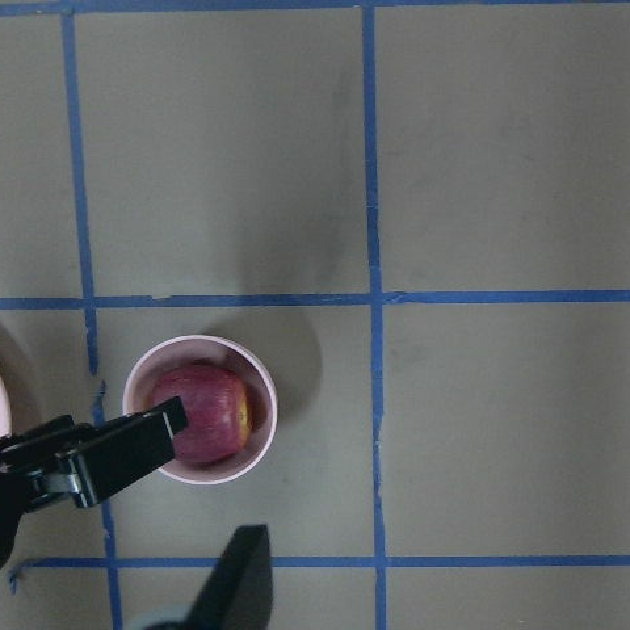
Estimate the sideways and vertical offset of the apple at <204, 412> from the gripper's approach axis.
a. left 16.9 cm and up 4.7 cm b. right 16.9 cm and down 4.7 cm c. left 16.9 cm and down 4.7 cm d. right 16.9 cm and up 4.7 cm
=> c
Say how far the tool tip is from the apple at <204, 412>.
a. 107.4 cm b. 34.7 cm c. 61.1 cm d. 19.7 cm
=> b
